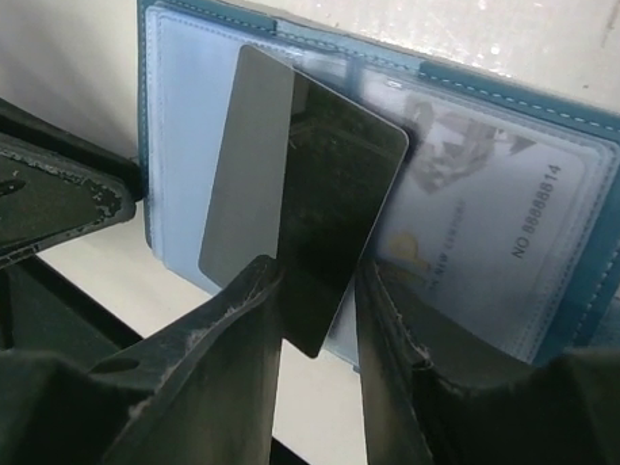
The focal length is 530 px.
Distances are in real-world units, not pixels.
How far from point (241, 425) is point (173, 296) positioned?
155 millimetres

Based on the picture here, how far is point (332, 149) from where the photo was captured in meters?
0.139

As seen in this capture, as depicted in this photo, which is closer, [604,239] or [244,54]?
[604,239]

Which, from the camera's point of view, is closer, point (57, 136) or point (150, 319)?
point (57, 136)

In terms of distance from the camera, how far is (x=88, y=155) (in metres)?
0.193

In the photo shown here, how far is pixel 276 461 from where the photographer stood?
238 millimetres

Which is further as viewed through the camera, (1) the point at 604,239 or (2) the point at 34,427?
(1) the point at 604,239

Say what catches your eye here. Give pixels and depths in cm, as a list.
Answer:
- grey credit card (298, 206): 15.3 cm

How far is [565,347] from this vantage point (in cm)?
13.1

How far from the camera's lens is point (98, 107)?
20.7cm

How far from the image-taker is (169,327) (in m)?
0.094

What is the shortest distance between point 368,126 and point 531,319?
0.205 feet

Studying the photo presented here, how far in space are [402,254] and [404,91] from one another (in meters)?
0.043

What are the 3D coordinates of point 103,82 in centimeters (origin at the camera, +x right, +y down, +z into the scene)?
(-7.8, -5.7, 19.9)

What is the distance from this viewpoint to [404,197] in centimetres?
13.4

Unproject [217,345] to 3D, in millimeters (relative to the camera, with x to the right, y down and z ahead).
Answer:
(-14, 17, 85)

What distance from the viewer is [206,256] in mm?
190

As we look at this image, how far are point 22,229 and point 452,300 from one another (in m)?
0.141
